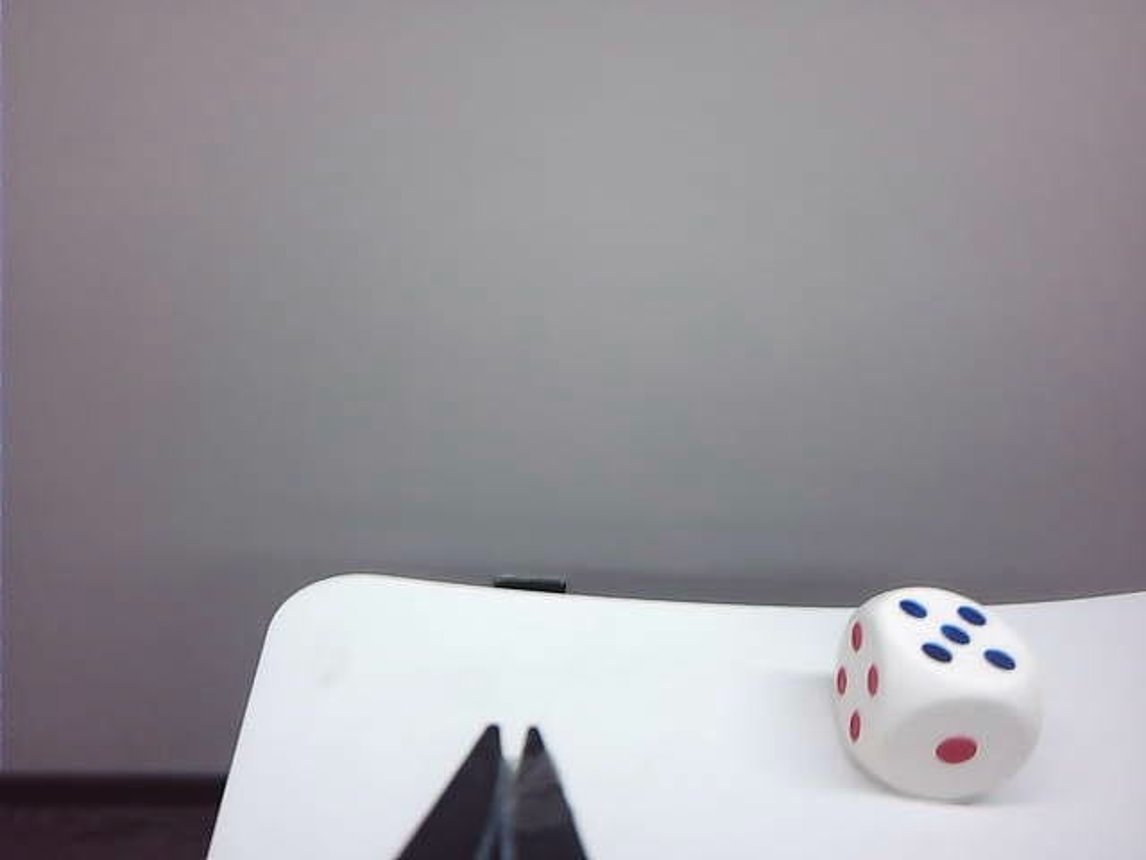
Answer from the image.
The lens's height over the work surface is three hundred sixty-one millimetres.
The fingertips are two hundred eighty-one millimetres off the work surface.
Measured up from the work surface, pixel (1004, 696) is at seventy-nine millimetres.
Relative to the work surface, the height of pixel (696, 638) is zero millimetres.
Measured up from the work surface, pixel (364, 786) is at zero millimetres.
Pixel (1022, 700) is seventy-seven millimetres above the work surface.
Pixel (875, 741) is thirty-three millimetres above the work surface.
